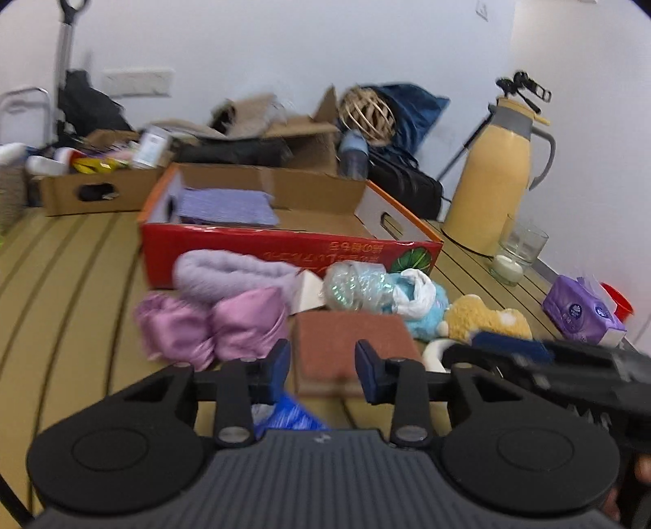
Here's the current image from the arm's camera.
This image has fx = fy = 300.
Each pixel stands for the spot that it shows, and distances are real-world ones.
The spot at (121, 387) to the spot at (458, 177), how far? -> 147.4 cm
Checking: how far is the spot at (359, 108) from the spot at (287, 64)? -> 29.0 cm
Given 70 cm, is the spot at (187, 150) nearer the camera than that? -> yes
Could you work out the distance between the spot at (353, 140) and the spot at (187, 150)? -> 40.2 cm
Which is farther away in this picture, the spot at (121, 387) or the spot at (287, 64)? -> the spot at (287, 64)
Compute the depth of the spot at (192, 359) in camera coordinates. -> 18.8 cm
